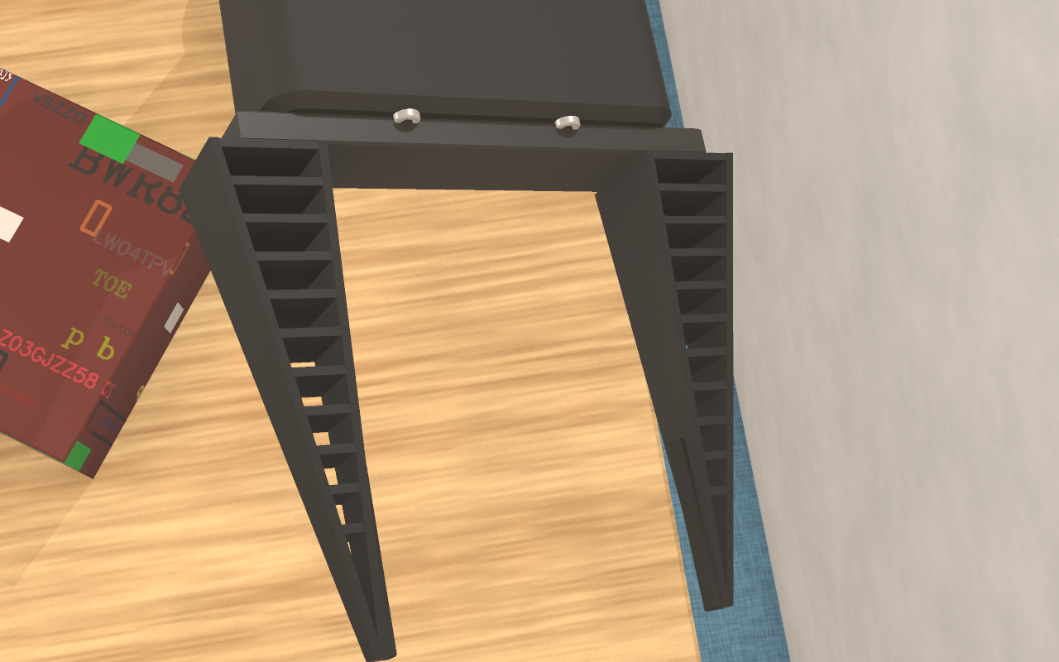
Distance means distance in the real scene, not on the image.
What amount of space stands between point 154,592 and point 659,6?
90.9 cm

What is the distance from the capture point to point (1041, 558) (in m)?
0.64

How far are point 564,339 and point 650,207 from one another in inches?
12.90

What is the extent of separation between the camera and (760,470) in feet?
3.99

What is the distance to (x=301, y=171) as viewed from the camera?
0.872 feet

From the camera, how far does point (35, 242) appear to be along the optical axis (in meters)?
0.58

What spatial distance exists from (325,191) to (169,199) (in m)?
0.34

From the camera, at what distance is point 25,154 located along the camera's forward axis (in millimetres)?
587

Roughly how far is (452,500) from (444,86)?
348 millimetres

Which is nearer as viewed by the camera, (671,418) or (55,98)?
(671,418)

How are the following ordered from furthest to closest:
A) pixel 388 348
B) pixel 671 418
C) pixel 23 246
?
1. pixel 388 348
2. pixel 23 246
3. pixel 671 418

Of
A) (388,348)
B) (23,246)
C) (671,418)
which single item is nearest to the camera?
(671,418)

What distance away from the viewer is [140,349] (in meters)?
0.58

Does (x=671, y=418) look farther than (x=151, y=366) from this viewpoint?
No

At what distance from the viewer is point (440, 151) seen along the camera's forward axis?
27.3 cm

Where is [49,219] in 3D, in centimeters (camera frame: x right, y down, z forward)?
(-19.0, -4.4, 58.0)

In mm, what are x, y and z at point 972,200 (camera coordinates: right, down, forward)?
(198, -58, 657)

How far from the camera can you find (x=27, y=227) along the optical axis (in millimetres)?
579

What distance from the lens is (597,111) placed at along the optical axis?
0.940ft

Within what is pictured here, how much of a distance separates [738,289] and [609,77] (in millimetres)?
920

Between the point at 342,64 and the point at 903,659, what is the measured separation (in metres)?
0.71

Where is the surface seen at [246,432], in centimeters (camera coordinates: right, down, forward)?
(-11.6, 4.2, 60.4)
